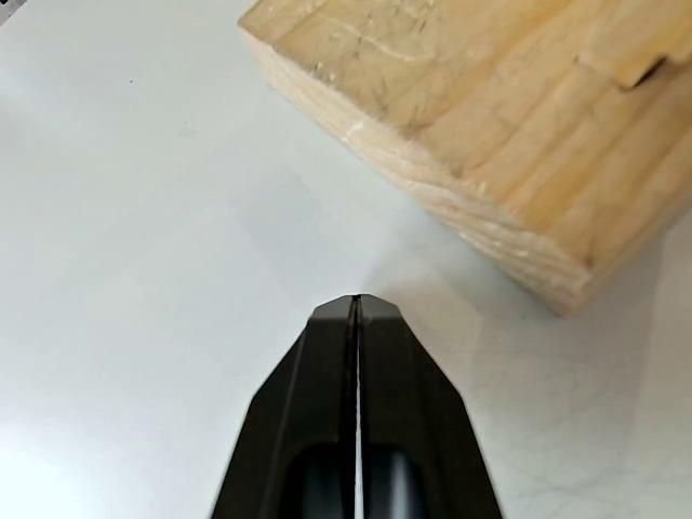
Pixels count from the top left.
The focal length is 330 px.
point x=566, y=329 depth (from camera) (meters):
0.092
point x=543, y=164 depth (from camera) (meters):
0.080
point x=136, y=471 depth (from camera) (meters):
0.102
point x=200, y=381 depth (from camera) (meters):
0.108
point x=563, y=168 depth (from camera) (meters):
0.079
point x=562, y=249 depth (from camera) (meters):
0.073
